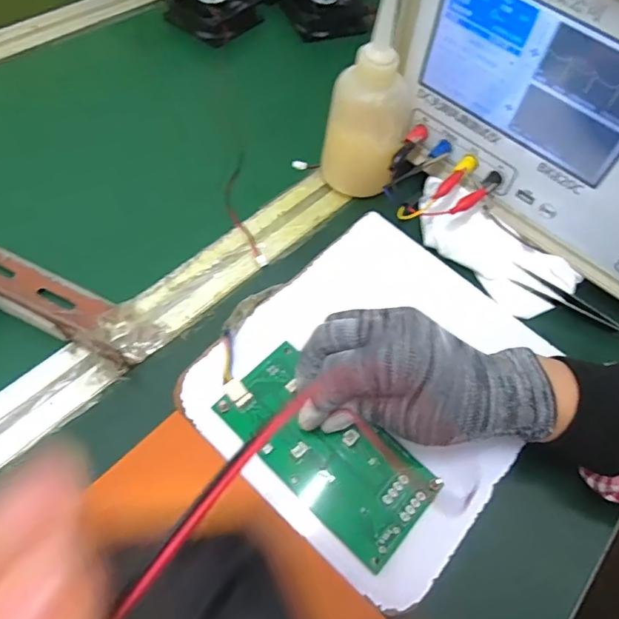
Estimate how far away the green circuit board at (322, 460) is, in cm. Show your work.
Edges: (243, 377), (408, 534)
Actual span: about 13.8 cm
Apparent span = sqrt((408 - 243)^2 + (534 - 377)^2) = 228 px
Focal length: about 490 px
Depth = focal length * actual span / apparent span = 490 * 13.8 / 228 = 29.7 cm
